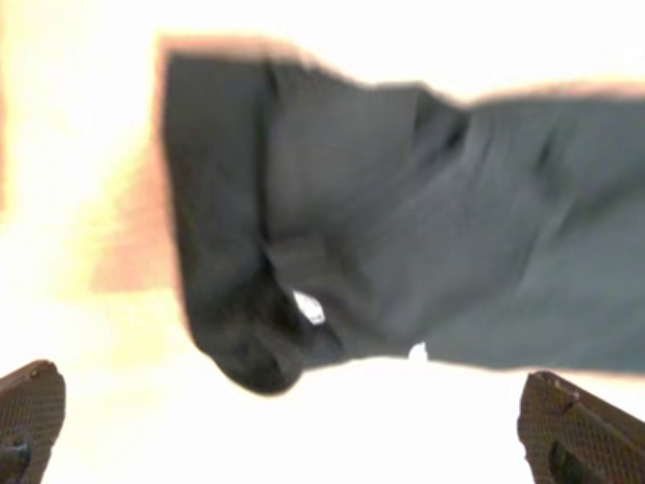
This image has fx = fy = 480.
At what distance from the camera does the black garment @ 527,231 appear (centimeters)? 32.3 centimeters
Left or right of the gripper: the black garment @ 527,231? right
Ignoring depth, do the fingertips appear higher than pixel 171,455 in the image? yes
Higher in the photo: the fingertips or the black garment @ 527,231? the black garment @ 527,231
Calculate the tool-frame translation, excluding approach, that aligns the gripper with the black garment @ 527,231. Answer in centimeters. right: 15.7 centimeters, then down: 7.8 centimeters
